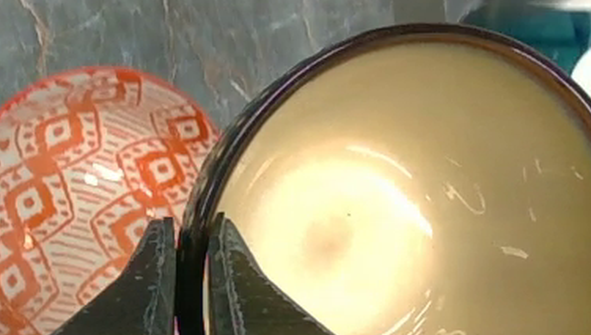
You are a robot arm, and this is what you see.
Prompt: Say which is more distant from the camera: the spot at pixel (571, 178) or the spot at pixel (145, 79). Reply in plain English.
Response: That's the spot at pixel (145, 79).

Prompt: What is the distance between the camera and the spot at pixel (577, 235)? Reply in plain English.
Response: Around 0.174 meters.

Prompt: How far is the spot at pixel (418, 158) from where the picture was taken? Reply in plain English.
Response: The camera is 0.175 meters from the spot at pixel (418, 158).

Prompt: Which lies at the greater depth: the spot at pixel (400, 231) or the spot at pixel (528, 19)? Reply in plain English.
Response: I'd go with the spot at pixel (528, 19).

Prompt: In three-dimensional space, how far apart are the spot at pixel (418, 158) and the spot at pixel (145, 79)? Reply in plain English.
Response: Just about 0.108 meters.

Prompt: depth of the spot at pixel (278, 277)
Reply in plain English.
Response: Somewhere near 0.169 meters.

